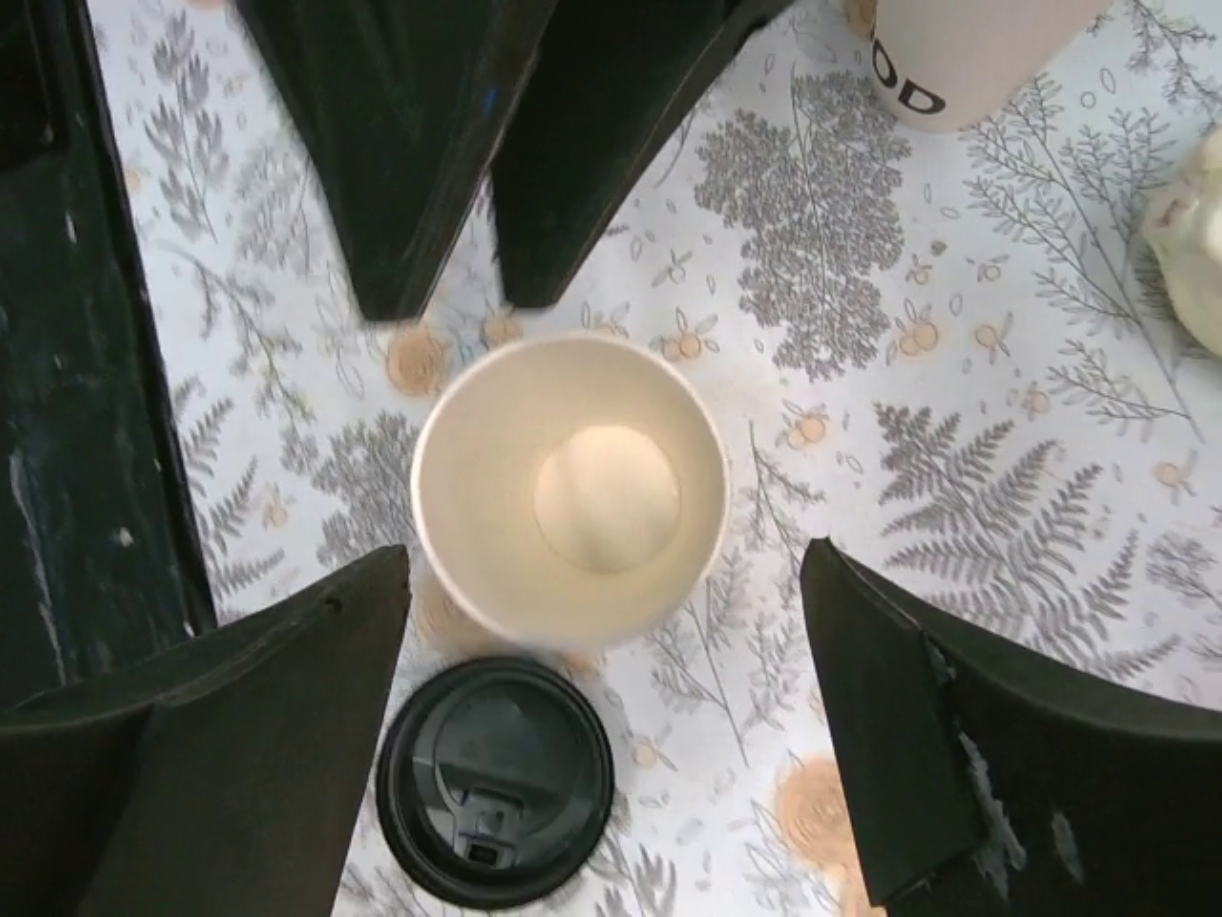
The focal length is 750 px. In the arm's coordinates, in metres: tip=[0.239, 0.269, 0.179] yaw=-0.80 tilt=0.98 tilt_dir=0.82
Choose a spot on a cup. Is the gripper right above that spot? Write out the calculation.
Cup: at (569, 472)
Spot straight below the gripper: (639, 553)
Offset right in the image ≈ -0.029 m
Offset up in the image ≈ 0.034 m
Image right, in the arm's axes = (cos(yaw), sin(yaw)) = (cos(-0.80), sin(-0.80)) = (0.697, -0.717)
Image up, in the arm's axes = (-sin(yaw), cos(yaw)) = (0.717, 0.697)
Move = offset right × image right + offset up × image up = -0.029 × (0.697, -0.717) + 0.034 × (0.717, 0.697) = (0.004, 0.044) m
Target = tip + move = (0.239, 0.269) + (0.004, 0.044) = (0.243, 0.313) m
Length of the move = √(0.004² + 0.044²) = 0.044 m
Lined up (within 0.02 m)? 0.044 ≥ 0.02, so no
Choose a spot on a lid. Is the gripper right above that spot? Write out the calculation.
Lid: at (493, 765)
Spot straight below the gripper: (639, 553)
Offset right in the image ≈ -0.060 m
Offset up in the image ≈ -0.086 m
Image right, in the arm's axes = (cos(yaw), sin(yaw)) = (cos(-0.80), sin(-0.80)) = (0.697, -0.717)
Image up, in the arm's axes = (-sin(yaw), cos(yaw)) = (0.717, 0.697)
Move = offset right × image right + offset up × image up = -0.060 × (0.697, -0.717) + (-0.086) × (0.717, 0.697) = (-0.103, -0.017) m
Target = tip + move = (0.239, 0.269) + (-0.103, -0.017) = (0.136, 0.252) m
Length of the move = √((-0.103)² + (-0.017)²) = 0.104 m
Lined up (within 0.02 m)? 0.104 ≥ 0.02, so no
